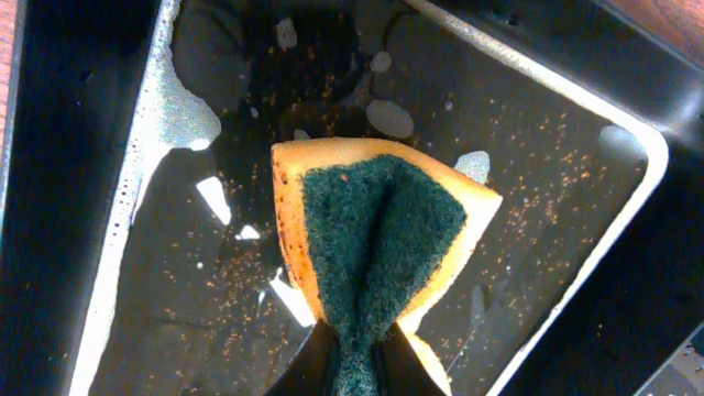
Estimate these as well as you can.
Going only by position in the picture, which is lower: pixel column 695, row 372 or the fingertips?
pixel column 695, row 372
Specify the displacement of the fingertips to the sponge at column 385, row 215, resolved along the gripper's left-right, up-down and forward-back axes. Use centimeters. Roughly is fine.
right: 1 centimetre, up: 3 centimetres, forward: 0 centimetres
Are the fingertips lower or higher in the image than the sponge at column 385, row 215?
lower
